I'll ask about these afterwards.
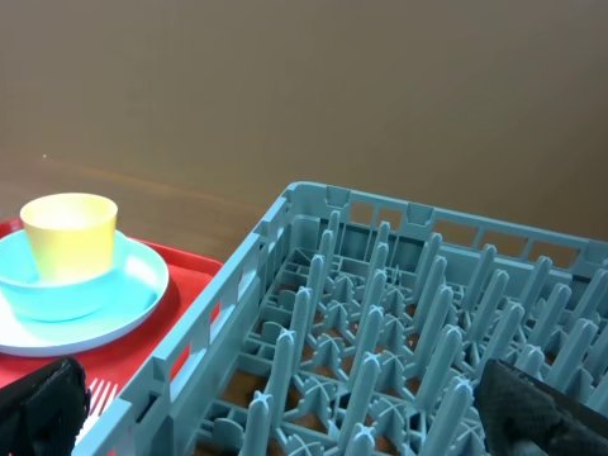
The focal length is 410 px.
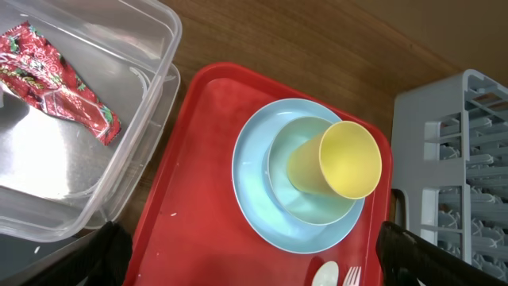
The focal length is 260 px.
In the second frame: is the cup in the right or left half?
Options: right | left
right
